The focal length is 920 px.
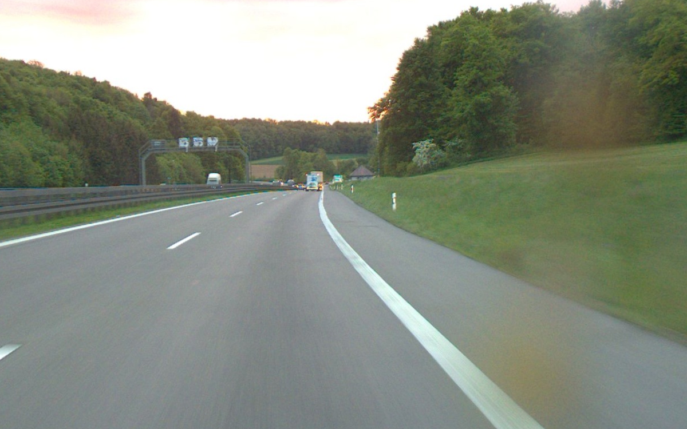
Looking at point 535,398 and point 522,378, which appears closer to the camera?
point 535,398

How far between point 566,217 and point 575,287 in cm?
671

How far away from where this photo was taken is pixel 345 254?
1965 centimetres

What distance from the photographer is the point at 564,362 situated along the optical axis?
8249mm

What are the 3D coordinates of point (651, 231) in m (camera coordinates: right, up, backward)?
(5.07, -0.25, -15.60)

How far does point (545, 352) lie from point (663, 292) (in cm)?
382

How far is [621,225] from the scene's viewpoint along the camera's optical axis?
57.5 feet

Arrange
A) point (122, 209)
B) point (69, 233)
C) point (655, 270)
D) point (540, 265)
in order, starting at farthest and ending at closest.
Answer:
point (122, 209) > point (69, 233) > point (540, 265) > point (655, 270)

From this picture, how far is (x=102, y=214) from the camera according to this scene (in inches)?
1413

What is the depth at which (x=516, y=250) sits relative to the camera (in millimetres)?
18110

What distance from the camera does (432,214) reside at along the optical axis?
103 ft

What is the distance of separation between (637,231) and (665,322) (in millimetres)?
7155

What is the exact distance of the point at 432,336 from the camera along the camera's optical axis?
31.2ft

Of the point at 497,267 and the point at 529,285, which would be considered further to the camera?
the point at 497,267

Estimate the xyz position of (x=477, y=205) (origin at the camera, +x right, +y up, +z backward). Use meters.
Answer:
(4.09, 0.29, -28.56)

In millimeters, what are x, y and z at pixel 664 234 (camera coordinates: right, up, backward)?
(5338, -315, -15770)

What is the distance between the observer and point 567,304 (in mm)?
12213

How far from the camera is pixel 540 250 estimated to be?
17499 mm

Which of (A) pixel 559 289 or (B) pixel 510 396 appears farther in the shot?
(A) pixel 559 289

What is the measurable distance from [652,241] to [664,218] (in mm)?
2218

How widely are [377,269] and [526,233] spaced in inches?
170

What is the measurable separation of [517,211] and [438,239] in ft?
9.00

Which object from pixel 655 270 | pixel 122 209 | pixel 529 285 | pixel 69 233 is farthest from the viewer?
pixel 122 209
